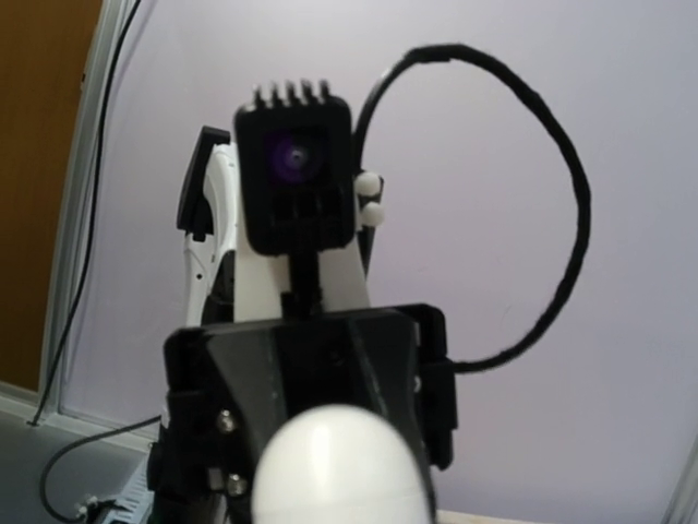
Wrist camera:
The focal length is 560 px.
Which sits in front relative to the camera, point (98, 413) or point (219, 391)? Point (219, 391)
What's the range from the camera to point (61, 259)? ~0.732m
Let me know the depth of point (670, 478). ~0.832m
